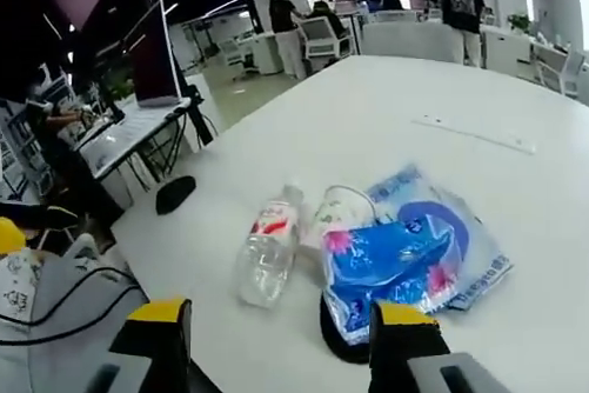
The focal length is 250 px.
Along the camera's left-right direction, which way would the bottle near (267,255) have to move to get closer to the black mouse: right or left?
A) left
B) right
-> A
If the camera moved only as far as the bottle near (267,255) is away, would it still fall short of the black mouse?
A) no
B) yes
-> B
To line the monitor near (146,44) up vertically with the bottle near (267,255) in the picture, must the monitor slide to the right?
A) no
B) yes
-> B
Which side of the monitor do I nudge, right or left, so it ends up farther from the middle of the image?
A) right
B) left
-> A
With y pointing up, when moving the mouse from the monitor to the black mouse, is the vertical offset positive or negative?
A) positive
B) negative
-> B
A laser rangefinder at the camera fires one pulse that strikes both the bottle near (267,255) and the monitor. Does the reflection off the bottle near (267,255) come back later?
A) no
B) yes
-> A
